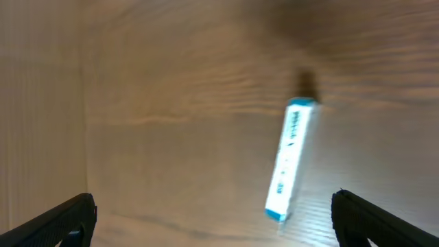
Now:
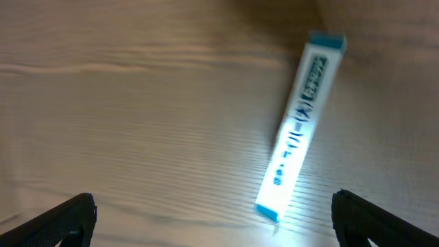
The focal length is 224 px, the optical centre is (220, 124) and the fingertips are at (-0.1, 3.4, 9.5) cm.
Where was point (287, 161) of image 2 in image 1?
[284, 177]
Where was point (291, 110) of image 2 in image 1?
[282, 145]
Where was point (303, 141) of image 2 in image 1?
[292, 164]
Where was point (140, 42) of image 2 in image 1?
[186, 100]
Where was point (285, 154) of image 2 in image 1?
[282, 173]
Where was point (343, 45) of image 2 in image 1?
[314, 103]
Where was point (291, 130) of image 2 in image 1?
[284, 157]
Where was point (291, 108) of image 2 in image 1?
[282, 144]
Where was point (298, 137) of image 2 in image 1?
[289, 162]
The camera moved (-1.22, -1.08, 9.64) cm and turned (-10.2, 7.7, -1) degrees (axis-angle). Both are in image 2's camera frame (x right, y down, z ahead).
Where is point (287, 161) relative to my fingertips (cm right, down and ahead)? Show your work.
In image 1: (284, 177)
Lens distortion: small
Corrected for the turn = (284, 177) rotated by (10.2, -7.7, 1) degrees = (251, 136)
Shift in x = 251 - 287 = -36 px
Pixels from centre = 251 - 220 = 31 px
Depth = (focal length * move right - pixels from centre * move ahead) / shift = (224 * (-1.22) - 31 * 9.64) / (-36) = (-273.28 - 298.84) / (-36) = -572.12 / (-36) = 15.9 cm
Right of the camera = (x - centre x) * depth / focal length = (287 - 220) * 15.9 / 224 = 4.8 cm
Down from the camera = (y - centre y) * depth / focal length = (161 - 124) * 15.9 / 224 = 2.6 cm
From the fingertips = (right, down, depth) - fingertips = (4.8, 2.6, 15.9) - (-0.1, 3.4, 9.5) = (4.9, -0.8, 6.4) cm
Is that point where the fingertips would close? no
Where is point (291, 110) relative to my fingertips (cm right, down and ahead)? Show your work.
In image 1: (282, 145)
Lens distortion: small
Corrected for the turn = (282, 145) rotated by (10.2, -7.7, 1) degrees = (250, 106)
Shift in x = 250 - 291 = -41 px
Pixels from centre = 250 - 220 = 30 px
Depth = (focal length * move right - pixels from centre * move ahead) / shift = (224 * (-1.22) - 30 * 9.64) / (-41) = (-273.28 - 289.2) / (-41) = -562.48 / (-41) = 13.7 cm
Right of the camera = (x - centre x) * depth / focal length = (291 - 220) * 13.7 / 224 = 4.3 cm
Down from the camera = (y - centre y) * depth / focal length = (110 - 124) * 13.7 / 224 = -0.9 cm
From the fingertips = (right, down, depth) - fingertips = (4.3, -0.9, 13.7) - (-0.1, 3.4, 9.5) = (4.4, -4.3, 4.2) cm
Is that point where the fingertips would close? no
